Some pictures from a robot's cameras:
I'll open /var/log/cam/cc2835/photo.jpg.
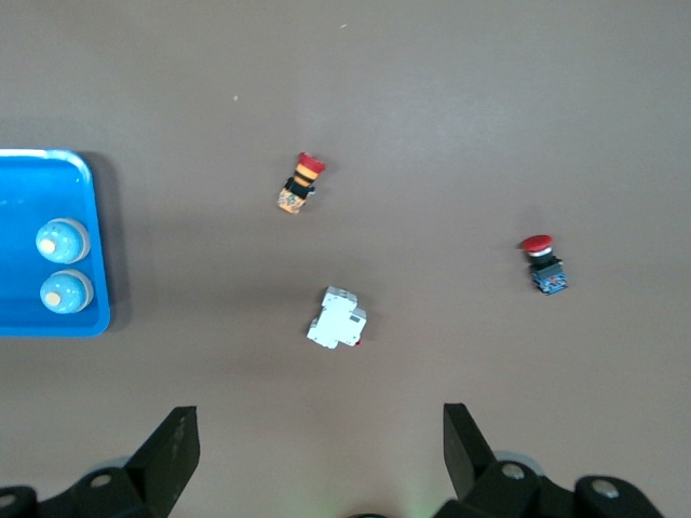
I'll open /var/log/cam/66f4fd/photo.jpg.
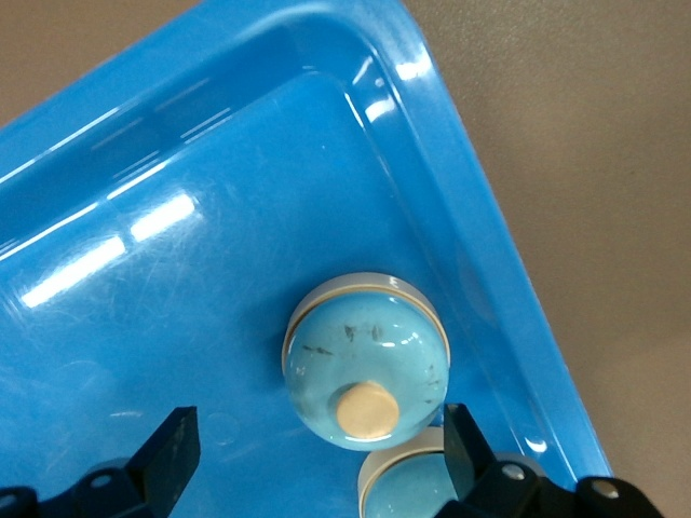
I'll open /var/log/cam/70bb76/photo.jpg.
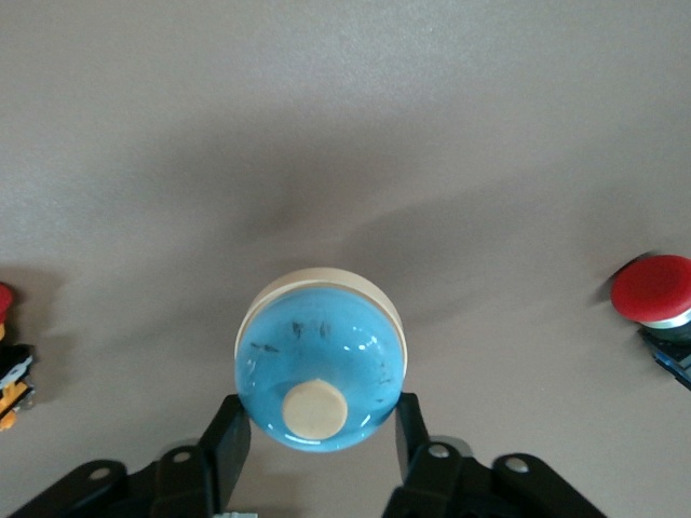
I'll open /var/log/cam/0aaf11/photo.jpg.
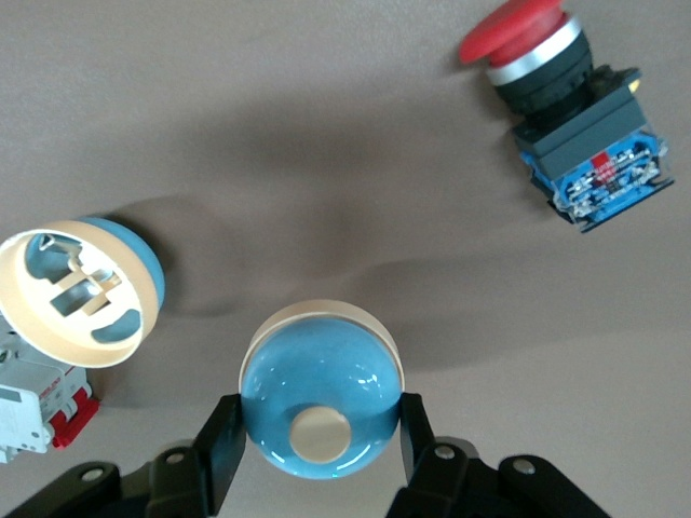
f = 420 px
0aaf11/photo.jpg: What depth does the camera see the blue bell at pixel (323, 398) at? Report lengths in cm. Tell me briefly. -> Somewhere near 13.4 centimetres.
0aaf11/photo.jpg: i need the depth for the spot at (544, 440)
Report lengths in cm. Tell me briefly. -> That's 22.7 centimetres.
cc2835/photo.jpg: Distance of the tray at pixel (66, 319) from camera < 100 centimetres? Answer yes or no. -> yes
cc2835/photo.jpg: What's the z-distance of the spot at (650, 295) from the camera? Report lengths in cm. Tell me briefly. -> I'd estimate 60.0 centimetres.
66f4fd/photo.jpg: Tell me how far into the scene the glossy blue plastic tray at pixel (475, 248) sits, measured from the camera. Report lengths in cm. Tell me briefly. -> 13.0 centimetres from the camera.
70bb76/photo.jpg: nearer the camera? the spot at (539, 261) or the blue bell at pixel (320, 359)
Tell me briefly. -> Looks like the blue bell at pixel (320, 359).
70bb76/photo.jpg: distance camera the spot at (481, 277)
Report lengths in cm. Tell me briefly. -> Roughly 21.2 centimetres from the viewpoint.
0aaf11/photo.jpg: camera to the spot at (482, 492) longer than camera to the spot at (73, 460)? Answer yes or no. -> no
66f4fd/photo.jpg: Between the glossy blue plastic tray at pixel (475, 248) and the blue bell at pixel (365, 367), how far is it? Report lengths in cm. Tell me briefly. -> It comes to 5.1 centimetres.
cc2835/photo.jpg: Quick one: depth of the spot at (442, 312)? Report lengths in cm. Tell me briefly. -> Around 61.5 centimetres.
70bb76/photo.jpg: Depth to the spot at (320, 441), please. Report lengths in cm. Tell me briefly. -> Maybe 13.3 centimetres.
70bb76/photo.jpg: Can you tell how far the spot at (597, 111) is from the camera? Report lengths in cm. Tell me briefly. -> I'd estimate 18.5 centimetres.
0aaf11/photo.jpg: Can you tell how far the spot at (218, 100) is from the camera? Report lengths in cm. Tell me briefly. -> Looks like 16.6 centimetres.
